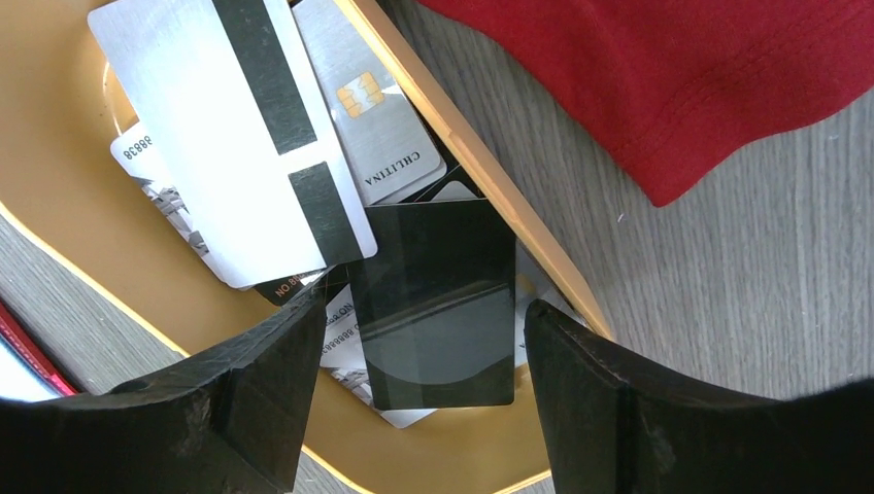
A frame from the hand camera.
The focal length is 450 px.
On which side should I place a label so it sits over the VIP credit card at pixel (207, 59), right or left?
Left.
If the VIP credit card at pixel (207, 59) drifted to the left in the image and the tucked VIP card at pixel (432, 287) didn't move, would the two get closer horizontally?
No.
